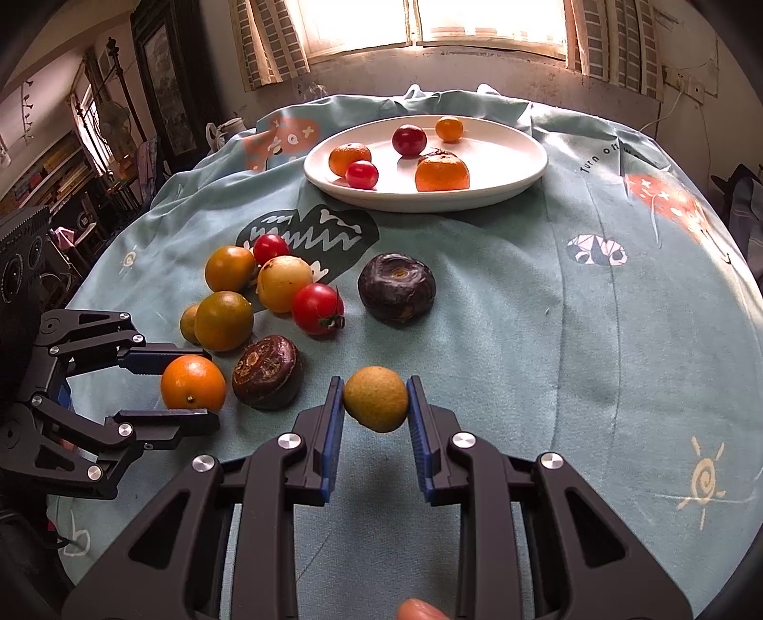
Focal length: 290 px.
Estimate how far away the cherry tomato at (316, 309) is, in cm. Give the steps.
Physical size ≈ 3.0 cm
Endpoints: (294, 318), (342, 300)
Size in the image = sqrt((342 - 294)^2 + (318 - 300)^2) = 51 px
Distance = focal length * physical size / size in the image = 290 * 3.0 / 51 = 17.1 cm
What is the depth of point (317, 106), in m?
0.38
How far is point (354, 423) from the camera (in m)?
0.14
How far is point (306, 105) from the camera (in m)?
0.38
